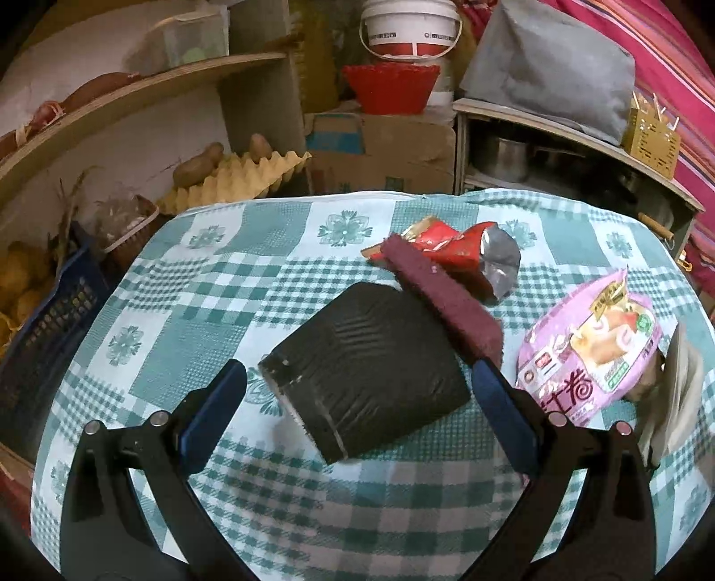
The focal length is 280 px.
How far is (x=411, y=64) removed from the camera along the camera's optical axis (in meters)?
0.579

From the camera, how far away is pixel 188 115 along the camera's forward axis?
0.510m

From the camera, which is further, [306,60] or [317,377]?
[306,60]

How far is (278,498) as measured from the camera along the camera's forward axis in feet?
0.327

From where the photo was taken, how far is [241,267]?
227 mm

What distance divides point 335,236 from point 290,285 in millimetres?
67

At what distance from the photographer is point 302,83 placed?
563 millimetres

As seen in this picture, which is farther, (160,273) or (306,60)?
(306,60)

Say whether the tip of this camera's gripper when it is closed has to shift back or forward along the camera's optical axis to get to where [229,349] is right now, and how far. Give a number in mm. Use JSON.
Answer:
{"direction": "forward", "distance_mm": 37}

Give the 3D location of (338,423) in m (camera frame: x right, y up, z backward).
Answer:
(-0.007, -0.053, -0.096)

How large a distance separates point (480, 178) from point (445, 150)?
237 mm

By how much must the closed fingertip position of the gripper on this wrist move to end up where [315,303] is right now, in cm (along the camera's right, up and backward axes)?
(-2.9, 2.2, -6.1)

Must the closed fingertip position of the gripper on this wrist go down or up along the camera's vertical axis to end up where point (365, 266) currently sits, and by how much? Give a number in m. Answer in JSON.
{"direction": "up", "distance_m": 0.049}

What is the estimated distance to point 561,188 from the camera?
61.0 centimetres

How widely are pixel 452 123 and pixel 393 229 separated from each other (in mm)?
437

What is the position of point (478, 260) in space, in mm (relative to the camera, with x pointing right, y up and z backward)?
(65, 13, -138)

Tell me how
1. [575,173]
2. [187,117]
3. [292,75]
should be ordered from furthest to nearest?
[575,173]
[187,117]
[292,75]

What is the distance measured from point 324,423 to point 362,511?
0.053 m

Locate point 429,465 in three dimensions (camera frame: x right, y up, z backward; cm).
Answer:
(3.5, -8.7, -10.9)

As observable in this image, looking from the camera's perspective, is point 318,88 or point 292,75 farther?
point 318,88

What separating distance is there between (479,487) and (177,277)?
0.940 feet

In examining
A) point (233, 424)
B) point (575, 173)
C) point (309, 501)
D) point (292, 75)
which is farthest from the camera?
point (575, 173)

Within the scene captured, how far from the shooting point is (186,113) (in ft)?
1.644

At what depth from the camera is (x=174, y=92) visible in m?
0.392

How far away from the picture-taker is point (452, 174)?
19.20 inches

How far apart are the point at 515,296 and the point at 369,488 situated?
158 millimetres

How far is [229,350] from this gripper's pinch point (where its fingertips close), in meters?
0.092
